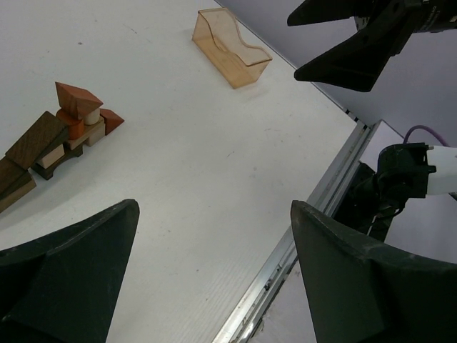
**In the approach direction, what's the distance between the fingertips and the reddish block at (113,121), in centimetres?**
24.4 cm.

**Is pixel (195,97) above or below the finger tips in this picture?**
Above.

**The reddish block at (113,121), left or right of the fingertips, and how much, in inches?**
Left by 6.3 in.

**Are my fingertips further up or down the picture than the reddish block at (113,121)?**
Down.

